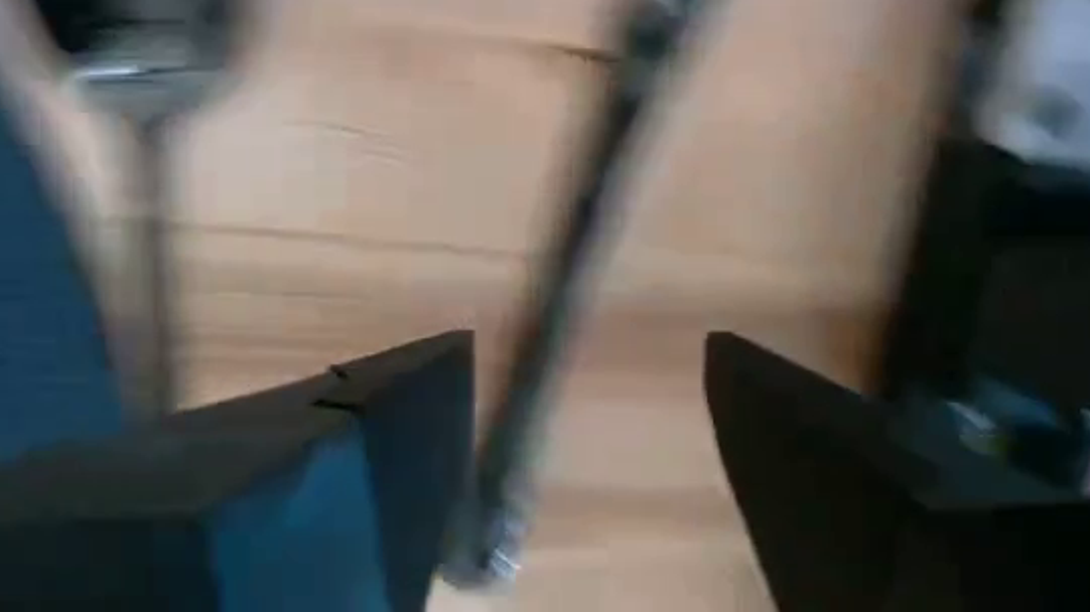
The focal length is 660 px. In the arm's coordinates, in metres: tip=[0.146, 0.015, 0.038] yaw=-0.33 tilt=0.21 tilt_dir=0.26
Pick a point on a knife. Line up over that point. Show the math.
Knife: at (581, 260)
Going straight down, the gripper lands at: (539, 272)
Offset right in the image ≈ 0.011 m
Offset up in the image ≈ 0.003 m
Image right, in the arm's axes = (cos(yaw), sin(yaw)) = (cos(-0.33), sin(-0.33)) = (0.946, -0.324)
Image up, in the arm's axes = (-sin(yaw), cos(yaw)) = (0.324, 0.946)
Move = offset right × image right + offset up × image up = 0.011 × (0.946, -0.324) + 0.003 × (0.324, 0.946) = (0.011, -0.001) m
Target = tip + move = (0.146, 0.015) + (0.011, -0.001) = (0.157, 0.014) m
Distance to move = √(0.011² + (-0.001)²) = 0.011 m
Lined up before the move (within 0.02 m)? 0.011 < 0.02, so yes
